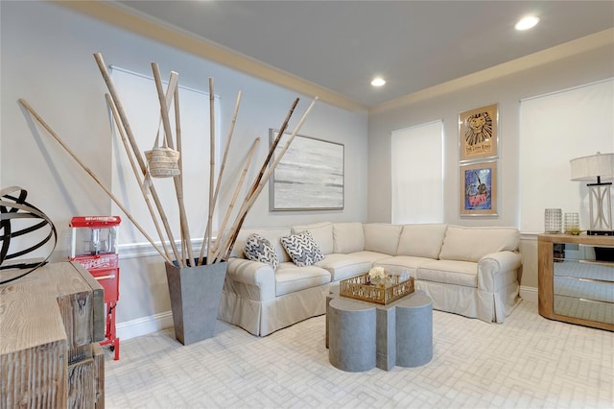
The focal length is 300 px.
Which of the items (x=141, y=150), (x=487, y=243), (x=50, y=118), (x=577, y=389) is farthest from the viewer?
(x=487, y=243)

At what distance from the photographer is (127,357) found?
2.27 metres

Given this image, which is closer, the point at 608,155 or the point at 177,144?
the point at 177,144

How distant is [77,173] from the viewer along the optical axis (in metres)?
2.41

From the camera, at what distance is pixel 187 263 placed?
102 inches

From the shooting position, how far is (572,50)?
10.6 ft

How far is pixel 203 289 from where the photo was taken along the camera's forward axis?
250 centimetres

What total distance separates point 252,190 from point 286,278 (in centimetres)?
88

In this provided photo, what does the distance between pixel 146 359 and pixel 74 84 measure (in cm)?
219

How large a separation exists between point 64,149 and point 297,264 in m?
2.29

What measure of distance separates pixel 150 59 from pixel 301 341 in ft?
9.34

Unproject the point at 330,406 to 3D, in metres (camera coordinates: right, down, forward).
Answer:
(0.13, 1.12, 1.68)

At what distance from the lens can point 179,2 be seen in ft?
7.88

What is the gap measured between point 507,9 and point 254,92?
99.0 inches

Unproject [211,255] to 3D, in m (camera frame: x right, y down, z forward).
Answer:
(-0.81, 0.44, 2.60)

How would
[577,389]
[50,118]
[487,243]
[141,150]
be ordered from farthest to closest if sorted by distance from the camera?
[487,243] → [141,150] → [50,118] → [577,389]

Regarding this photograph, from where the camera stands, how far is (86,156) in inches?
96.5

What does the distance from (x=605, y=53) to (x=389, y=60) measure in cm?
210

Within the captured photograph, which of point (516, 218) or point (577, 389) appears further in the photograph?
point (516, 218)

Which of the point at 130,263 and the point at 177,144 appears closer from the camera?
the point at 177,144

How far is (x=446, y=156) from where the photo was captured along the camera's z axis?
13.7ft

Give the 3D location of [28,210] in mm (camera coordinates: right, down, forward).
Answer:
(-641, 14, 700)

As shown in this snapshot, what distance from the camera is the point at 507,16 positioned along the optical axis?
2.55 metres
